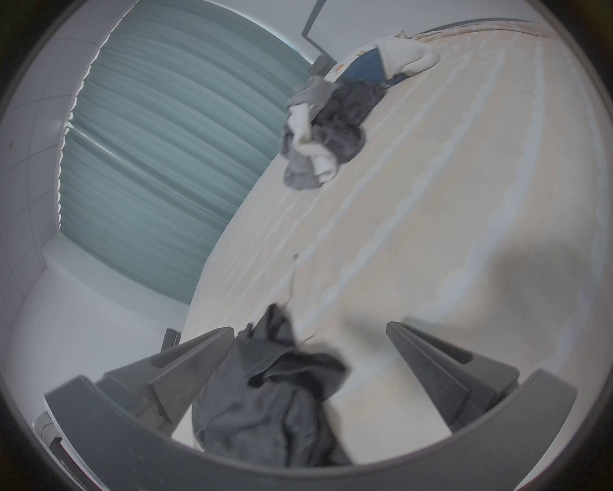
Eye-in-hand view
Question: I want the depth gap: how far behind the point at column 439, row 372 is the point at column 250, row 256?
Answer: 0.357 metres farther.

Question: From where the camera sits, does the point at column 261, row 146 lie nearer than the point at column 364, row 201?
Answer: No.

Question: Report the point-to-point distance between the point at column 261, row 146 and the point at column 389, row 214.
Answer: About 1.522 metres, straight-line.

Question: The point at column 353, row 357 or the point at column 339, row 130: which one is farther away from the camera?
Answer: The point at column 339, row 130 is further.

